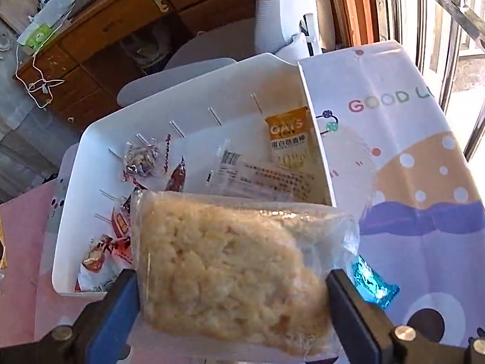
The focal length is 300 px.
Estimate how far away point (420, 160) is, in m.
0.27
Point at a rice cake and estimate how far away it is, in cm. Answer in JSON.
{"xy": [232, 272], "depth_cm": 10.1}
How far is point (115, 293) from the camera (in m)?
0.09
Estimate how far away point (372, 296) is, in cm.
21.6
